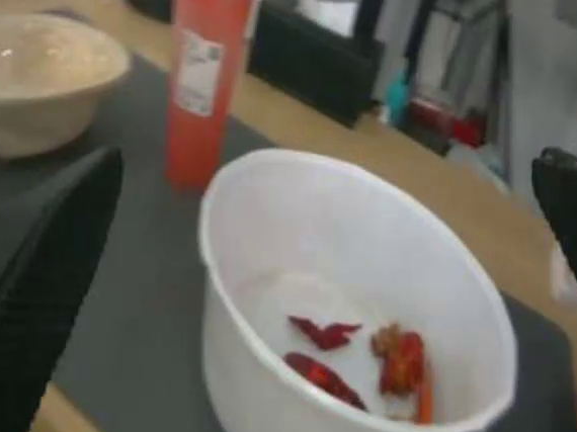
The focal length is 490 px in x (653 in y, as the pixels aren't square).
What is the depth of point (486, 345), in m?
0.354
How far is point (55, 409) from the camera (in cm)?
31.1
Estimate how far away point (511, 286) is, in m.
0.600
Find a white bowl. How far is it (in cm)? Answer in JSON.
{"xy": [2, 69], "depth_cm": 51.2}
